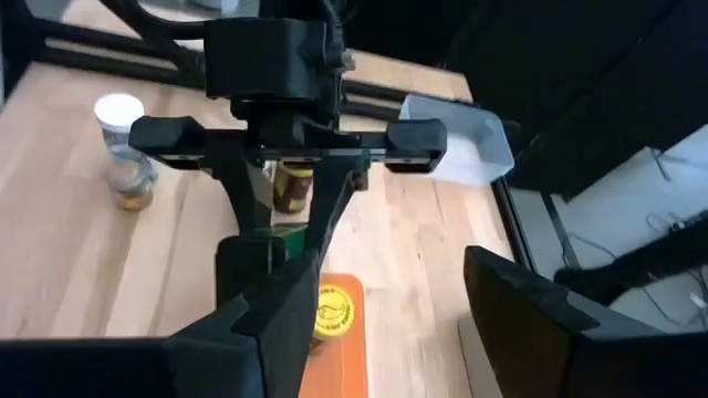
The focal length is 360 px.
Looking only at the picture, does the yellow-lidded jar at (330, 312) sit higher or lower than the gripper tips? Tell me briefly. The yellow-lidded jar at (330, 312) is lower in the picture.
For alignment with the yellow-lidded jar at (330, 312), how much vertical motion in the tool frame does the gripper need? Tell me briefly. 15.2 centimetres down in the wrist view.
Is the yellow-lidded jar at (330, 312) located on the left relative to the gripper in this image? yes
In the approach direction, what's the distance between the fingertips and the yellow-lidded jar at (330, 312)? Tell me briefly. 17.1 centimetres forward.
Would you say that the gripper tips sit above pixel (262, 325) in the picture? Yes.
